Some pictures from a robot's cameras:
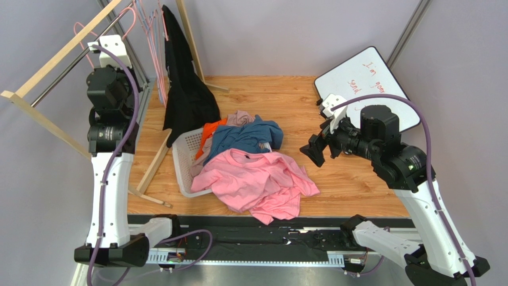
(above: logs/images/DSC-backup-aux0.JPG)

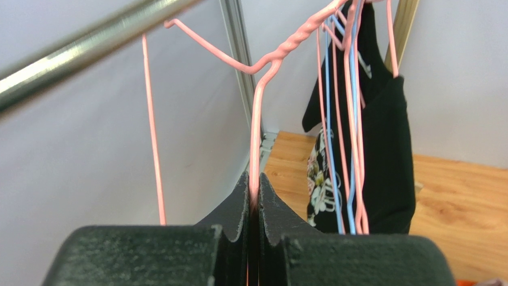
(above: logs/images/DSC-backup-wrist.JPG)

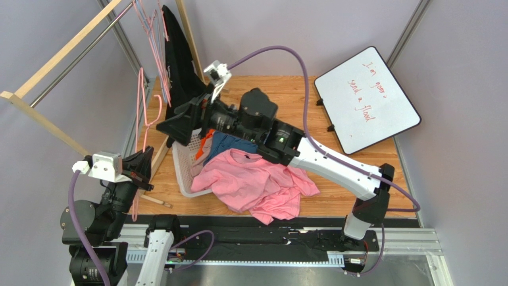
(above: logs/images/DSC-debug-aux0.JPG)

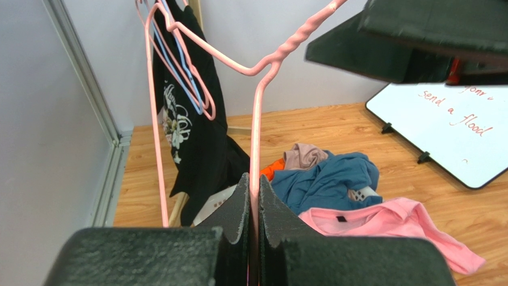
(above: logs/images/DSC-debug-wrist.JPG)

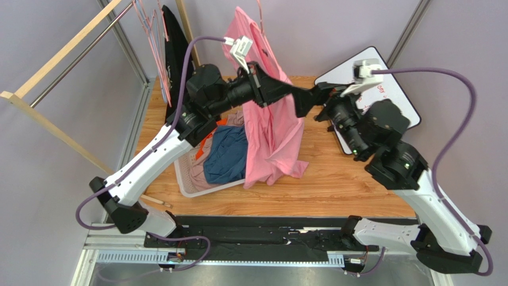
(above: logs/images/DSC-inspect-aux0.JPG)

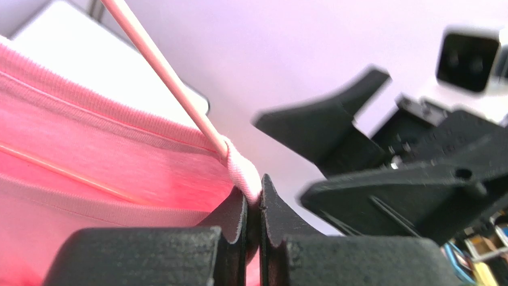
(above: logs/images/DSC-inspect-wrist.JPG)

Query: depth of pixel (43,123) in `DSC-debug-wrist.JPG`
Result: about 53.5cm
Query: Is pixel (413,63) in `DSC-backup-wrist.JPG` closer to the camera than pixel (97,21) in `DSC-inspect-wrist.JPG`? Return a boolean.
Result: true
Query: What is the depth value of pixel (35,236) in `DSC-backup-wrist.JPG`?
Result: about 27.4cm
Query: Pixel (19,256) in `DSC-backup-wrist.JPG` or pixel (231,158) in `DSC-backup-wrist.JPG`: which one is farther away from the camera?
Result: pixel (231,158) in `DSC-backup-wrist.JPG`
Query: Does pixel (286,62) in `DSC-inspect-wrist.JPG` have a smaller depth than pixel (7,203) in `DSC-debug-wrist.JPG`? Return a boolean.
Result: false
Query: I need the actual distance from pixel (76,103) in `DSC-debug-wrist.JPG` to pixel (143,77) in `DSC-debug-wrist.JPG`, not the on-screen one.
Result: about 18.7cm
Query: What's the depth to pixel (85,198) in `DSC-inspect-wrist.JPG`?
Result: about 18.2cm
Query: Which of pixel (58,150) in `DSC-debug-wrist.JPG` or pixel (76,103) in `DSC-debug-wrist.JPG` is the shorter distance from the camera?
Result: pixel (58,150) in `DSC-debug-wrist.JPG`
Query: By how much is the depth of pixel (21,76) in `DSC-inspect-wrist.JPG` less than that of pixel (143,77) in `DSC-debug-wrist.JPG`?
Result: 64.7cm
